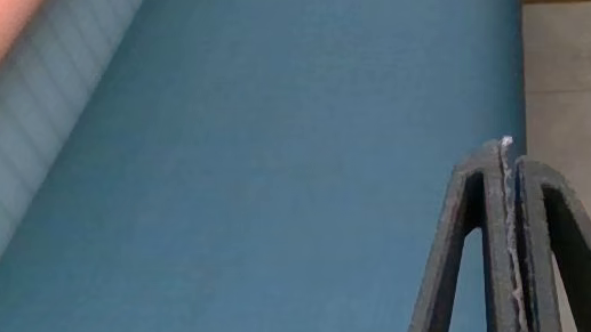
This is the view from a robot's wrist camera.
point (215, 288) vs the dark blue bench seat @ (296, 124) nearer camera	point (215, 288)
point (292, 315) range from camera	60 centimeters
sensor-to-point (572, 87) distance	144 centimeters
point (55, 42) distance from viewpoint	87 centimeters
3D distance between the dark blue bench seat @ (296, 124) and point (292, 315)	24 centimeters
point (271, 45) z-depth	89 centimeters
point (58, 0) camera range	89 centimeters
